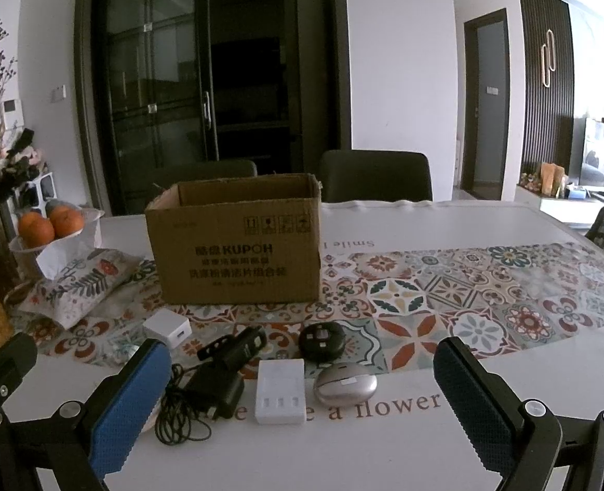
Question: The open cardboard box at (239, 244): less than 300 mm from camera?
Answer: No

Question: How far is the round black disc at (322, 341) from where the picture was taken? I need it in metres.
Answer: 0.34 m

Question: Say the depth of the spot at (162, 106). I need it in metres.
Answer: 1.58 m

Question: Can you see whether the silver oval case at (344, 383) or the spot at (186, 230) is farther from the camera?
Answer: The spot at (186, 230)

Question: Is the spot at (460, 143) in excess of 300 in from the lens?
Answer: No

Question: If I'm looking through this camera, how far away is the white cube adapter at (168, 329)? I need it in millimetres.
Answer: 367 mm

